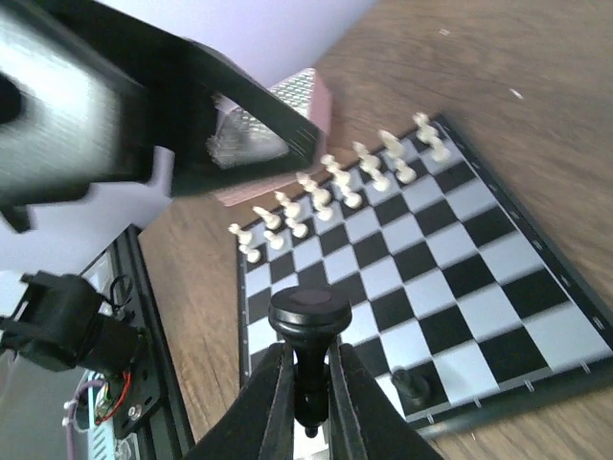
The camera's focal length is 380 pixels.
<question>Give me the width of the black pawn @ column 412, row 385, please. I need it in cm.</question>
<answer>Maybe 1.8 centimeters.</answer>
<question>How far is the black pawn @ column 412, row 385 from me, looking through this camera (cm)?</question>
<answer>About 24.9 centimeters from the camera.</answer>
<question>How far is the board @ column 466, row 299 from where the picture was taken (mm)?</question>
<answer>Its depth is about 269 millimeters.</answer>
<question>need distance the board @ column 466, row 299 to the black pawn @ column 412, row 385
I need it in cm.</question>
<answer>About 7.3 centimeters apart.</answer>
